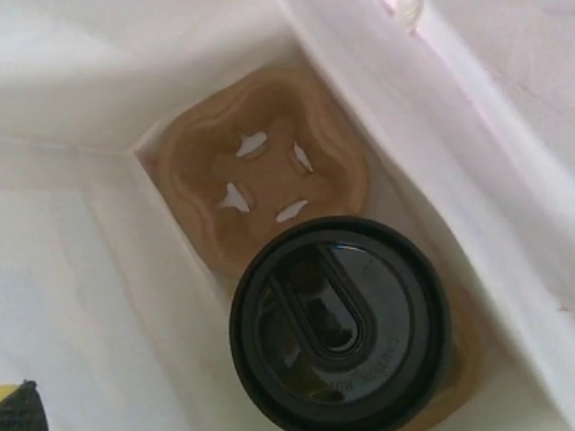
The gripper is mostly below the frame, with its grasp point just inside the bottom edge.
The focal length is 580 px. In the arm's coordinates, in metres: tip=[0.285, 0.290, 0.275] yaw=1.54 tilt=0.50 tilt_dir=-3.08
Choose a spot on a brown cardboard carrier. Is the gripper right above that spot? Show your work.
Brown cardboard carrier: pixel (258, 157)
Going straight down, the gripper lands at: (327, 302)
Gap right in the image ≈ -0.043 m
Gap up in the image ≈ 0.070 m
Image right, in the arm's axes = (cos(yaw), sin(yaw)) = (cos(1.54), sin(1.54)) = (0.031, 1.000)
Image up, in the arm's axes = (-sin(yaw), cos(yaw)) = (-1.000, 0.031)
Move = gap right × image right + gap up × image up = -0.043 × (0.031, 1.000) + 0.070 × (-1.000, 0.031) = (-0.071, -0.041) m
Target = tip + move = (0.285, 0.290) + (-0.071, -0.041) = (0.214, 0.249) m
Distance to move = √((-0.071)² + (-0.041)²) = 0.082 m
Lined up (within 0.02 m)? 0.082 ≥ 0.02, so no
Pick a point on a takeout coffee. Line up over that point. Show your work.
Takeout coffee: pixel (339, 329)
Going straight down, the gripper lands at: (327, 302)
Gap right in the image ≈ 0.004 m
Gap up in the image ≈ -0.010 m
Image right, in the arm's axes = (cos(yaw), sin(yaw)) = (cos(1.54), sin(1.54)) = (0.031, 1.000)
Image up, in the arm's axes = (-sin(yaw), cos(yaw)) = (-1.000, 0.031)
Move = gap right × image right + gap up × image up = 0.004 × (0.031, 1.000) + (-0.010) × (-1.000, 0.031) = (0.010, 0.004) m
Target = tip + move = (0.285, 0.290) + (0.010, 0.004) = (0.295, 0.294) m
Distance to move = √(0.010² + 0.004²) = 0.011 m
Lined up already (within 0.02 m)? 0.011 < 0.02, so yes
